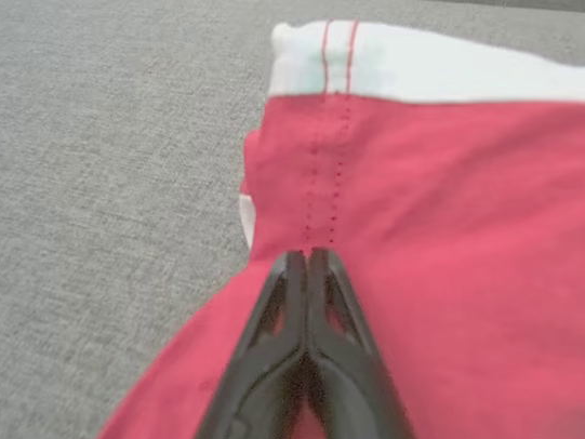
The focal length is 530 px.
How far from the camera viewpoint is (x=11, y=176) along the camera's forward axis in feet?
0.513

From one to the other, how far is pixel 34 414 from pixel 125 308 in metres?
0.028

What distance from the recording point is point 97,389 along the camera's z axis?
109mm

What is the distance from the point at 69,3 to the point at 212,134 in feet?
0.411

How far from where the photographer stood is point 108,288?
125 millimetres

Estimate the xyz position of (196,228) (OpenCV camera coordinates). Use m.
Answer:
(-0.024, 0.002, 0.134)

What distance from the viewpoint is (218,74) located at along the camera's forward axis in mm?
182

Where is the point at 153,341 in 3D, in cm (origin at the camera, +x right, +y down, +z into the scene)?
(-3.0, 2.6, 11.5)

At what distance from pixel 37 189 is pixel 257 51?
0.087m

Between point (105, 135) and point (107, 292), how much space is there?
2.37 inches

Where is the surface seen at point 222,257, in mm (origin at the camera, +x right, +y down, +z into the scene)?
(-17, 9, 127)

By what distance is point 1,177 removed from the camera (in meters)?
0.157

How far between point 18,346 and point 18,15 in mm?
173

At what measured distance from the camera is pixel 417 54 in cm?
14.5

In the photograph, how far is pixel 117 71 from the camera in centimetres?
19.1

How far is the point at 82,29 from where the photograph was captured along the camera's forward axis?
0.217m

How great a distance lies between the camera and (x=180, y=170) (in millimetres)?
150

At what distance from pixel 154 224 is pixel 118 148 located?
36 millimetres
